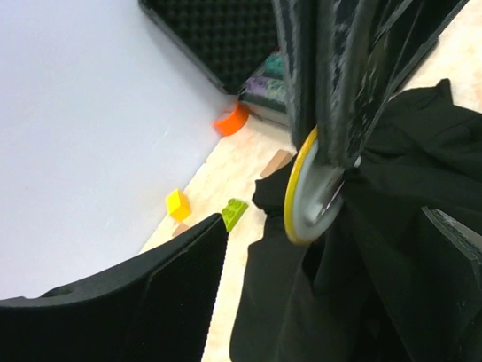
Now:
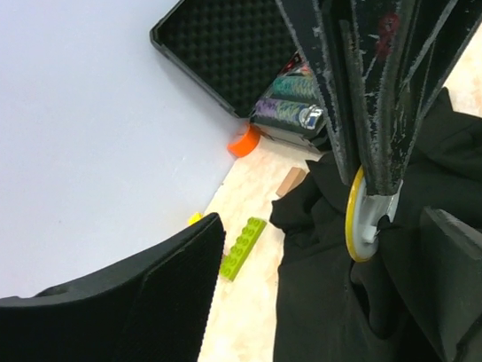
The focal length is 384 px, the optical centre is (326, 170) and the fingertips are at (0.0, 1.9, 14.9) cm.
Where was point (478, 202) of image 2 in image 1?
[470, 199]
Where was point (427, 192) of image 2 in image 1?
[417, 186]
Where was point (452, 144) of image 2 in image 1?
[448, 137]
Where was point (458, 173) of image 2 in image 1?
[452, 168]
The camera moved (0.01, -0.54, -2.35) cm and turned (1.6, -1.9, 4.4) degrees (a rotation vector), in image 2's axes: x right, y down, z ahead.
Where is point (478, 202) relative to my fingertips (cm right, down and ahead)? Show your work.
In image 1: (470, 199)
Lens distortion: small
Corrected for the turn = (470, 199) rotated by (-1.6, 1.9, -4.4) degrees = (487, 198)
Disparity in x = 487 - 478 = 9 px, too small to triangulate
Depth ~ 33.6 cm
Right of the camera = (x - centre x) * depth / focal length = (478 - 326) * 33.6 / 384 = 13.3 cm
Down from the camera = (y - centre y) * depth / focal length = (202 - 170) * 33.6 / 384 = 2.8 cm
From the fingertips = (right, down, depth) - fingertips = (13.3, 2.8, 33.6) - (0.0, 1.9, 14.9) = (13.3, 0.9, 18.7) cm
Would the fingertips close on that exact spot? no
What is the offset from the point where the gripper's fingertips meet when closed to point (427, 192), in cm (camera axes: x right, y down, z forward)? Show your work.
In image 1: (417, 186)
Lens distortion: small
Corrected for the turn = (417, 186) rotated by (-1.6, 1.9, -4.4) degrees = (432, 189)
Disparity in x = 432 - 427 = 5 px, too small to triangulate
Depth ~ 37.1 cm
Right of the camera = (x - centre x) * depth / focal length = (427 - 326) * 37.1 / 384 = 9.8 cm
Down from the camera = (y - centre y) * depth / focal length = (192 - 170) * 37.1 / 384 = 2.1 cm
From the fingertips = (right, down, depth) - fingertips = (9.8, 2.1, 37.1) - (0.0, 1.9, 14.9) = (9.8, 0.2, 22.2) cm
Would the fingertips close on that exact spot? no
